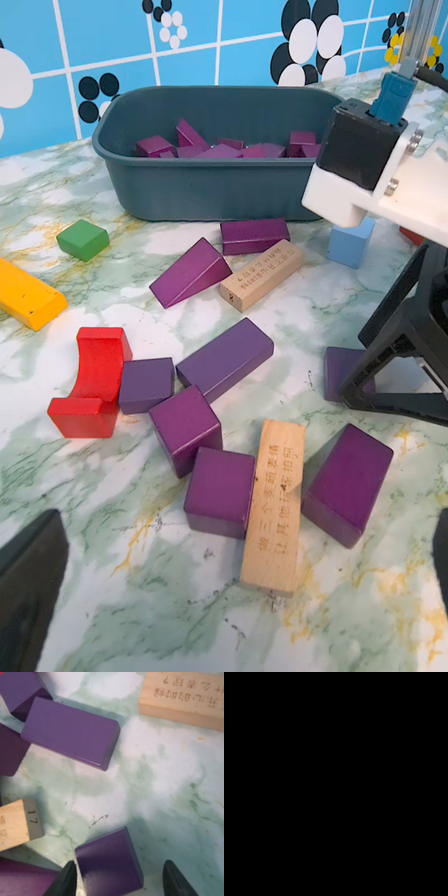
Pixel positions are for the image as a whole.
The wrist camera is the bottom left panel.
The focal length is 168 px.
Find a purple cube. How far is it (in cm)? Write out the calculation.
Position in the image: (108, 867)
Opposite edges: (81, 875), (137, 856)
Span in the image = √((137 - 81)² + (875 - 856)²) = 59 px
True span ≈ 3.3 cm
Distance from the camera = focal length × true span / span in the image = 168 × 3.3 / 59 = 9.4 cm
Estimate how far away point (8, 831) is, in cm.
10.5
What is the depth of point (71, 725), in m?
0.109
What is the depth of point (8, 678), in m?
0.122
